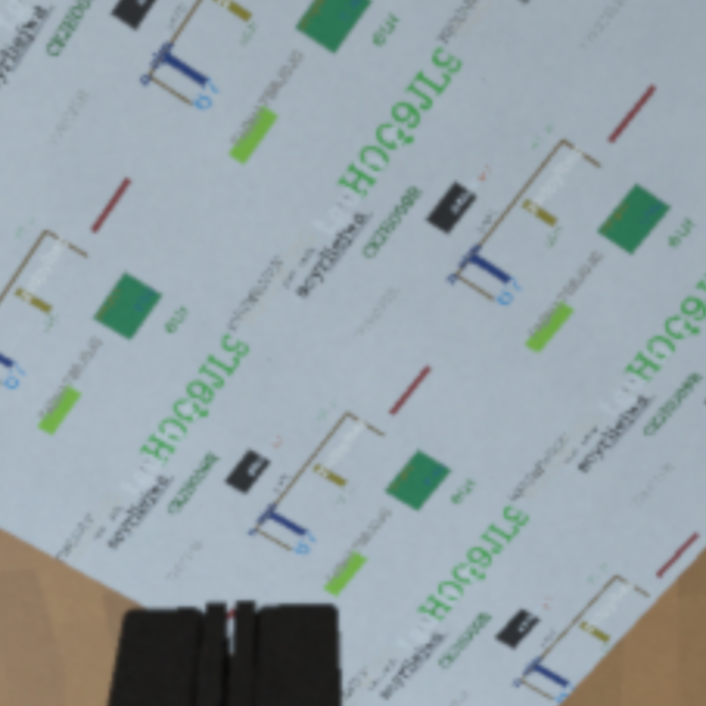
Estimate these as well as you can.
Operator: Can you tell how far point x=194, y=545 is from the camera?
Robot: 28.2 centimeters
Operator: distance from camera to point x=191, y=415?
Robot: 26.8 centimeters
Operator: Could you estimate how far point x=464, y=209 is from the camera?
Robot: 25.1 centimeters
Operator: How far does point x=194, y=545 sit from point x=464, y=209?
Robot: 9.0 centimeters
